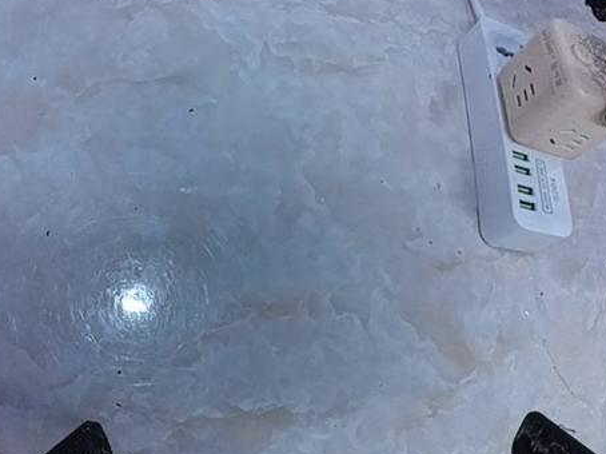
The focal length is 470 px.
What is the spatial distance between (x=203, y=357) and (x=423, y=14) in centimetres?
27.7

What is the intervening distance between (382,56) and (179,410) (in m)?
0.237

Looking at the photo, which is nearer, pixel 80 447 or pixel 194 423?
pixel 80 447

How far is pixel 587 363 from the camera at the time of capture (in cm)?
25.7

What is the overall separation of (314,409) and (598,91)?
211 millimetres

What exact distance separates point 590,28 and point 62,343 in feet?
1.714

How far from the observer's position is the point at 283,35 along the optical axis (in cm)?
27.1

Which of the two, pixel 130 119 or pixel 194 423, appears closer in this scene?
pixel 194 423

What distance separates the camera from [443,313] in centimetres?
23.9

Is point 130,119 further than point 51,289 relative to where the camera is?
Yes

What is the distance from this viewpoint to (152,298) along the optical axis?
0.661 feet

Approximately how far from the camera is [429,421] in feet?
0.714

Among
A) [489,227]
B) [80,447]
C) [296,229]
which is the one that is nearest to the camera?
[80,447]

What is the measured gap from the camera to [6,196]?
19.5 centimetres

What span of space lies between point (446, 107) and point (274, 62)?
114 mm

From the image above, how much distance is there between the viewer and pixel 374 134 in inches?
10.40

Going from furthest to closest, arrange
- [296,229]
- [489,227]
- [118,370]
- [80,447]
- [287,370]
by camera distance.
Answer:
[489,227], [296,229], [287,370], [118,370], [80,447]

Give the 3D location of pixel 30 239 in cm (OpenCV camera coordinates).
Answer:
(-12.6, 0.6, 19.3)

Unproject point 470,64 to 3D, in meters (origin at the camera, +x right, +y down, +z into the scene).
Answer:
(0.114, -0.110, 0.293)

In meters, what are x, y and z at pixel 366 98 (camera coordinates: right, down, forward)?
(0.038, -0.076, 0.271)

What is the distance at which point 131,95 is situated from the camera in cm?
23.0

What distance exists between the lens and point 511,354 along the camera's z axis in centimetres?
24.3

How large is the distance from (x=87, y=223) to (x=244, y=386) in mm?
103
